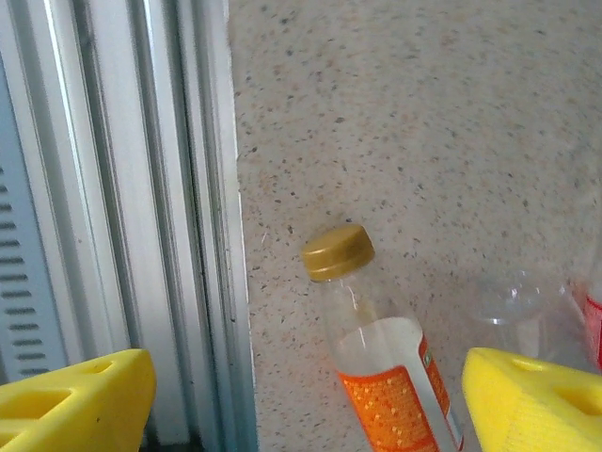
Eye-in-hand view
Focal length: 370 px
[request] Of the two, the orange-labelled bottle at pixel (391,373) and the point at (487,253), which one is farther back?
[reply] The point at (487,253)
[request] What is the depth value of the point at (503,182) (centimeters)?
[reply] 24 centimeters
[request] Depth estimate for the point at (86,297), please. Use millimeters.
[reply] 233 millimeters
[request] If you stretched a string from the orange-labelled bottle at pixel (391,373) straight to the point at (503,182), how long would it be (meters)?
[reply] 0.14 meters
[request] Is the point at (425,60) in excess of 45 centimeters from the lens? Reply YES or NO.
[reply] NO
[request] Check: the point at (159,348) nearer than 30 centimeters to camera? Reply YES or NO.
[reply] YES
